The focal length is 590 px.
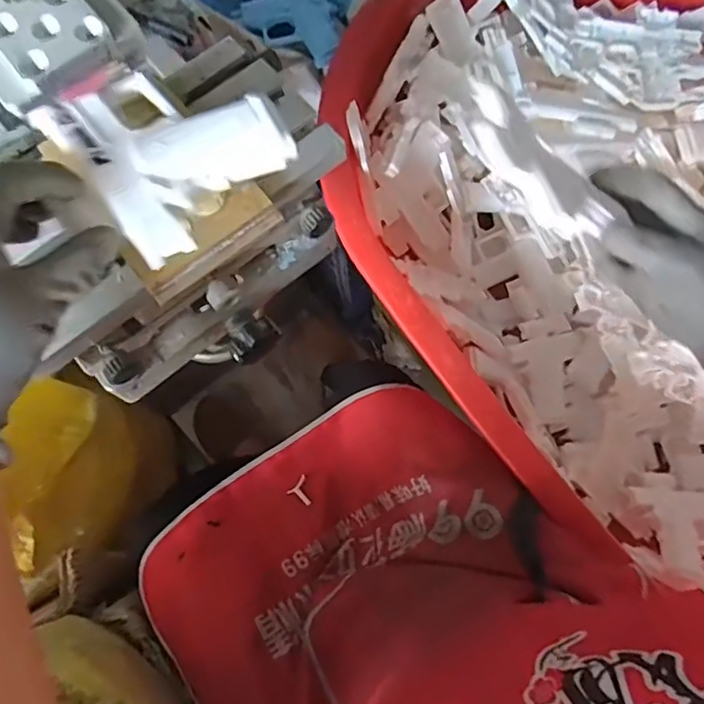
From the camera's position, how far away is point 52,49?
0.23 m

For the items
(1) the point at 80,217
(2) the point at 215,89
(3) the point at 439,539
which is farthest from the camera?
(3) the point at 439,539

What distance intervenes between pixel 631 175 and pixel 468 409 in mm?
274

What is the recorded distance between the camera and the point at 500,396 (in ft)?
2.33

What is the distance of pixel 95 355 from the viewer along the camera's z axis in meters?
0.37

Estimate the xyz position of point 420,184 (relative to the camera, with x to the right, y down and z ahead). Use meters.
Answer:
(0.088, -0.213, 0.748)

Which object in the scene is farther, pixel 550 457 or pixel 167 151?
pixel 550 457

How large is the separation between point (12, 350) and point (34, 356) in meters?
0.01

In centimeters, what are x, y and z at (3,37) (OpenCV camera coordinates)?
(-13.9, -12.5, 23.4)

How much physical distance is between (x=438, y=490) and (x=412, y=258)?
0.32m

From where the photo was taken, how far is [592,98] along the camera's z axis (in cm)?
70.8

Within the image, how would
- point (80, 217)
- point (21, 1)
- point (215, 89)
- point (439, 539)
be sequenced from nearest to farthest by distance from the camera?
point (21, 1)
point (80, 217)
point (215, 89)
point (439, 539)

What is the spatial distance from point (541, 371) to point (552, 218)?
38.6 centimetres

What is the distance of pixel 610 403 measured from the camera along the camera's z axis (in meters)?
0.71

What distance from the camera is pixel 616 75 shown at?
71.3cm

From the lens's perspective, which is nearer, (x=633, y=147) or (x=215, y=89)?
(x=215, y=89)

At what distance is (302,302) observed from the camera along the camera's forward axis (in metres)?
1.17

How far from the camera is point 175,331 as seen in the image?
1.335 ft

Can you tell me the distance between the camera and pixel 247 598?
22.94 inches

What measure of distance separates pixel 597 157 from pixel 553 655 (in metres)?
0.54

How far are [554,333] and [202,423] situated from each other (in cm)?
66.0

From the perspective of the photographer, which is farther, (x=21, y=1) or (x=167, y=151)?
(x=167, y=151)

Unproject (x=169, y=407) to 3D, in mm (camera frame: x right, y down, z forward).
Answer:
(-333, 101, 1070)
